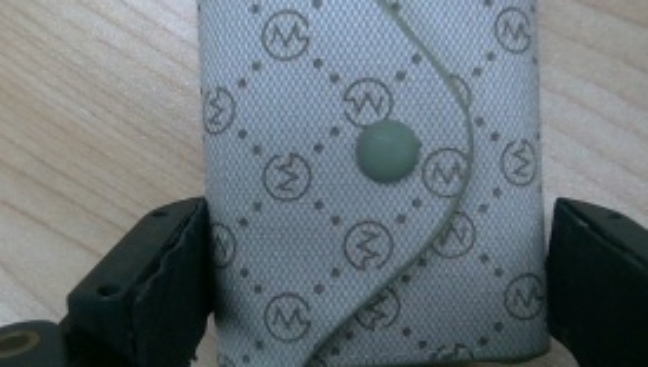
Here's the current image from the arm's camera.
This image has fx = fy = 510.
[request] Compute the norm of the vector from the spot at [309, 302] to the spot at [481, 22]. Give it in millimetres. A rough figure will do.
[reply] 58 mm
[request] In this photo, does the spot at [130, 245] lie less than 60 mm from the point the shot was taken from?
[reply] no
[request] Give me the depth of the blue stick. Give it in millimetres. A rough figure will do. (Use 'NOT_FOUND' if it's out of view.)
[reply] NOT_FOUND
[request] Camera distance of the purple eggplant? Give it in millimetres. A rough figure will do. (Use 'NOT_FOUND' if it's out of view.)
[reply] NOT_FOUND
